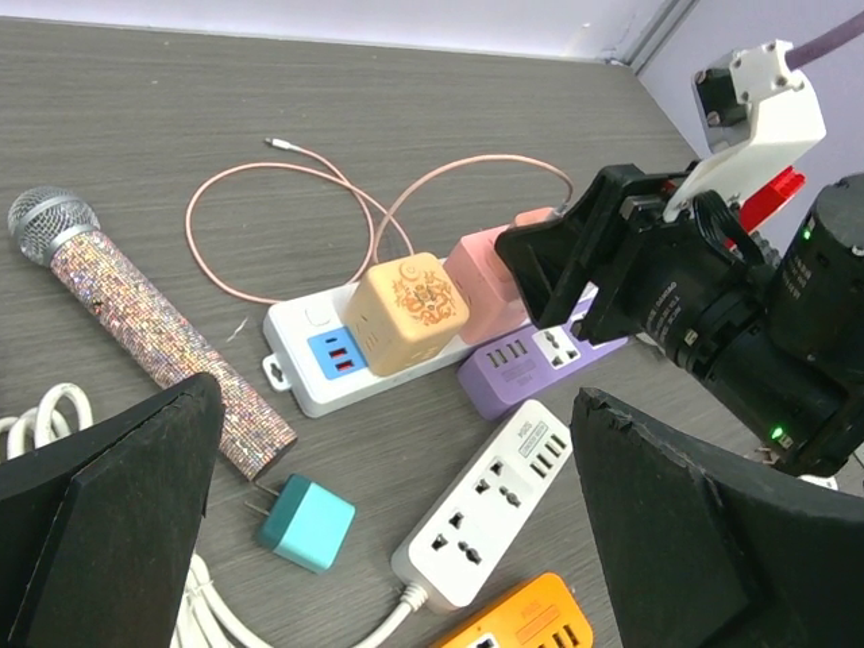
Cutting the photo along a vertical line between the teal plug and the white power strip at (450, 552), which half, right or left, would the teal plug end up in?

left

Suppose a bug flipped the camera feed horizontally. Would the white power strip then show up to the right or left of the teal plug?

left

